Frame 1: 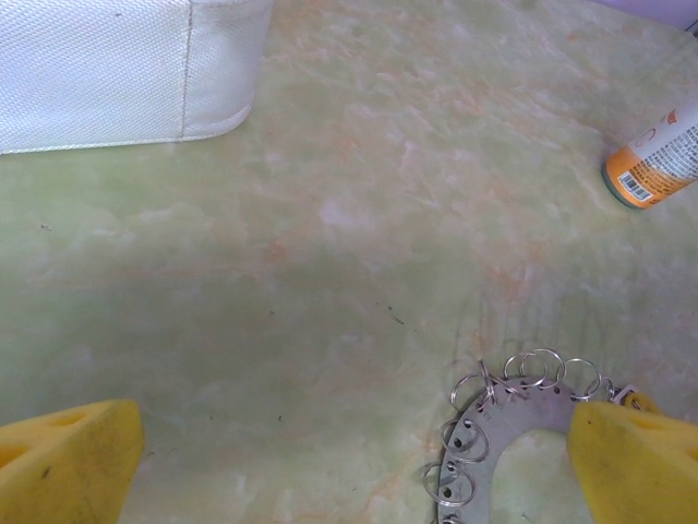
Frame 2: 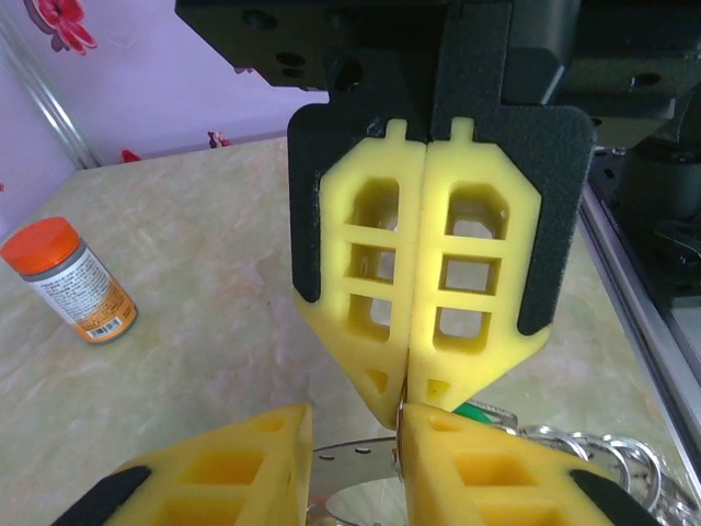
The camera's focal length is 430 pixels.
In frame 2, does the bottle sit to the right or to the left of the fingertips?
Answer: left
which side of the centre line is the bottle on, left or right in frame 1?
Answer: right
